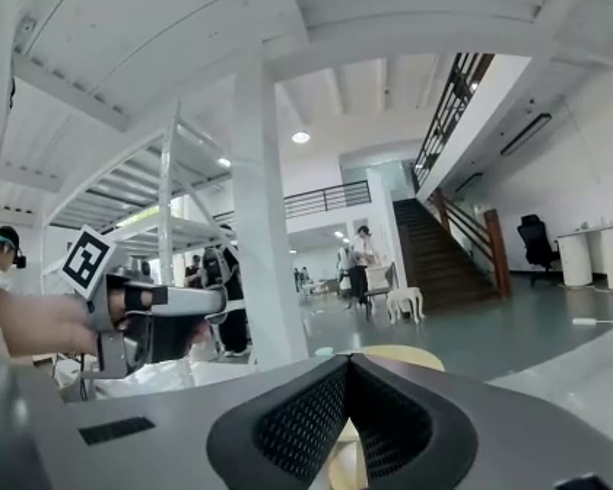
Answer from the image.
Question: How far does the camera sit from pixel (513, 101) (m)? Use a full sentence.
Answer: The distance from the camera to pixel (513, 101) is 1.44 m.

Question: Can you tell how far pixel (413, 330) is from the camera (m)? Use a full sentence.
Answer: The distance between the lens and pixel (413, 330) is 2.11 m.

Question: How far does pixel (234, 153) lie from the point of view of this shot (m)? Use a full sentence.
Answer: Pixel (234, 153) appears at a camera distance of 1.30 m.

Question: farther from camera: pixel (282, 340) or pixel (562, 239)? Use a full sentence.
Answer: From the camera's viewpoint, the farther of pixel (282, 340) and pixel (562, 239) is pixel (562, 239).

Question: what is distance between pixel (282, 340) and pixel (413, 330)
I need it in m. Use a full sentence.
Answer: Pixel (413, 330) lies at a distance from pixel (282, 340) of about 1.67 m.

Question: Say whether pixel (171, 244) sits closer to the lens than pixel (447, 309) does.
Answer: Yes.

